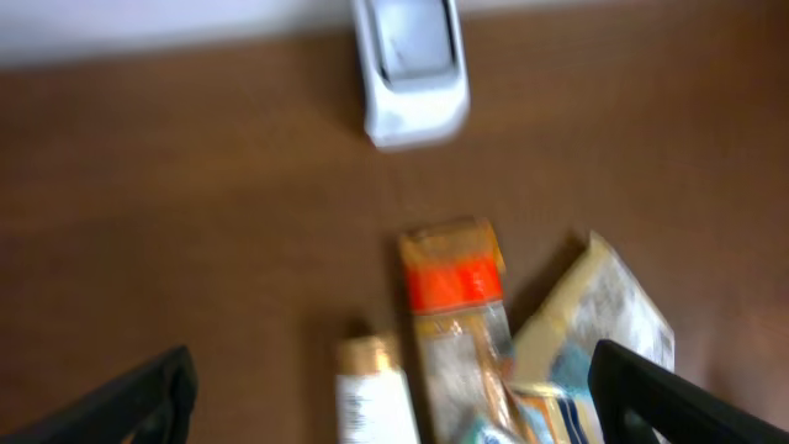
The packet at (x=450, y=253) — depth (inches)?
Answer: 14.1
Side of the packet at (x=450, y=253) with respect to the end effector: left or right?
Answer: right
